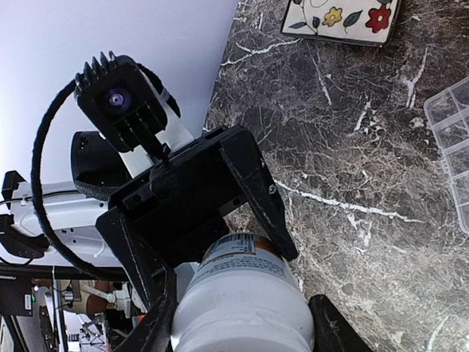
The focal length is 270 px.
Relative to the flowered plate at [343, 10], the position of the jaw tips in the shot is lower.
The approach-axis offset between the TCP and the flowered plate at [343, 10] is 304mm.
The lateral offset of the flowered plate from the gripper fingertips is 134mm to the right.
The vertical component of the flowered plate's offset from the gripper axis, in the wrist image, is 149mm up.
